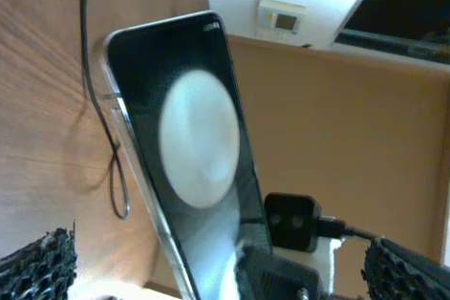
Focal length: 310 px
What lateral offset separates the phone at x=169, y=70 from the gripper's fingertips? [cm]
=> 1.9 cm left.
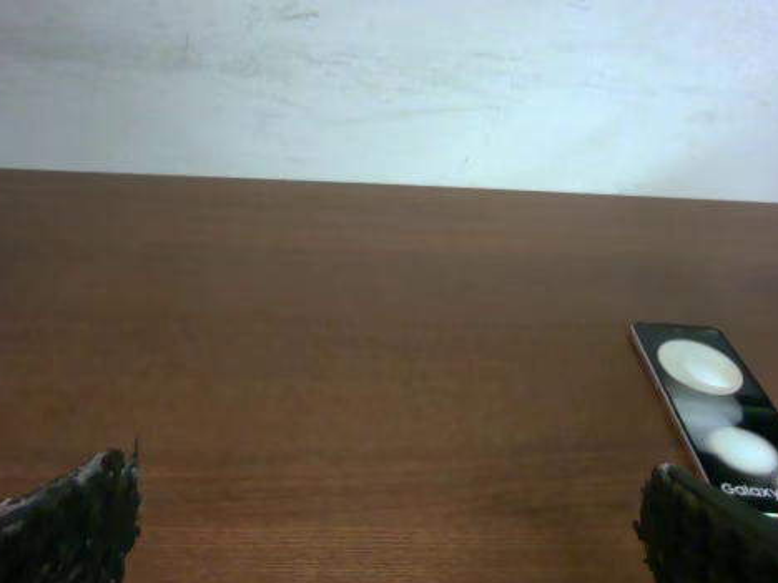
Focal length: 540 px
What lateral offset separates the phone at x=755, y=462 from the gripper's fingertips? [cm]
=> 21.0 cm right.
